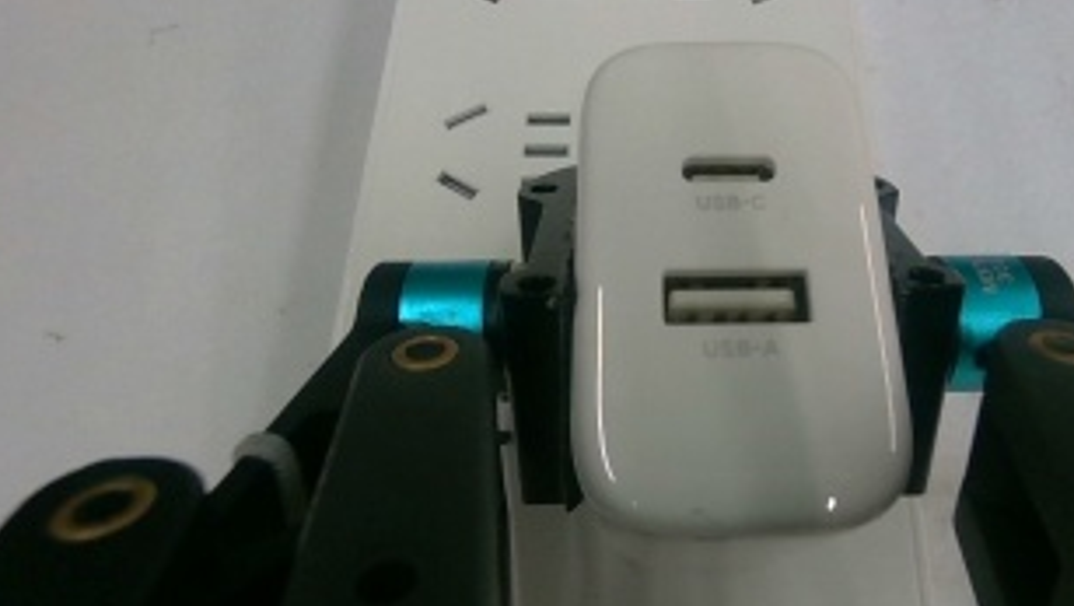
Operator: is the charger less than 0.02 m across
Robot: no
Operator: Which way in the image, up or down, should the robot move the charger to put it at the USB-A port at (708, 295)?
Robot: up
